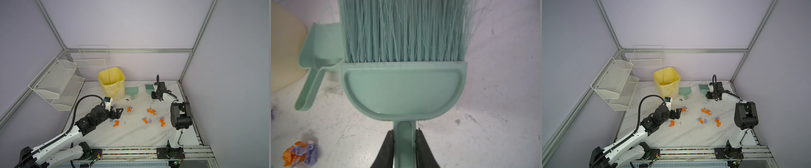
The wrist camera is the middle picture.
The camera sees the hand brush near 402,90 at a depth of 9.0 cm.
The spot at 449,39 is at a depth of 8.8 cm.
Looking through the camera, the spot at 314,149 is about 19.9 cm away.
The scene depth at the spot at 312,54 is 24.3 cm.
